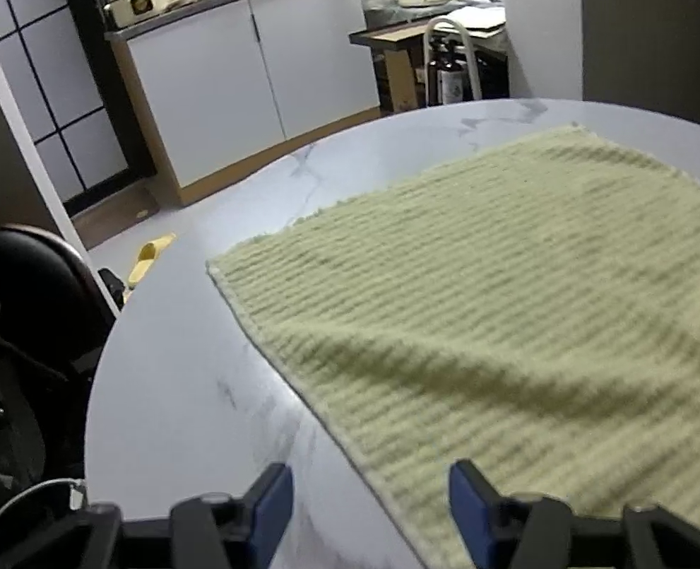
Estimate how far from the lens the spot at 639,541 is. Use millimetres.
Around 70 millimetres.
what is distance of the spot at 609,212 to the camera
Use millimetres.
Close to 307 millimetres.
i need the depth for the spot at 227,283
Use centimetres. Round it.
32 centimetres or so.
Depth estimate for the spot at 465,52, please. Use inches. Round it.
50 inches or so.
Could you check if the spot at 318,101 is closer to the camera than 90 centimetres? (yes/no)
No
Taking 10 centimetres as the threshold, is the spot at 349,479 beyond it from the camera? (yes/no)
Yes
